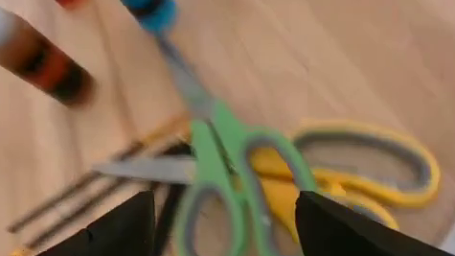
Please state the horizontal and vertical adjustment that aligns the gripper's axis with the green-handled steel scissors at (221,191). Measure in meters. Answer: 0.004 meters right, then 0.023 meters down
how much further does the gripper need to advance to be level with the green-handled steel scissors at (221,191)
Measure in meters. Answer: 0.051 meters
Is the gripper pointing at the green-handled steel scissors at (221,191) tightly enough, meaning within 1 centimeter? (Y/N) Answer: N
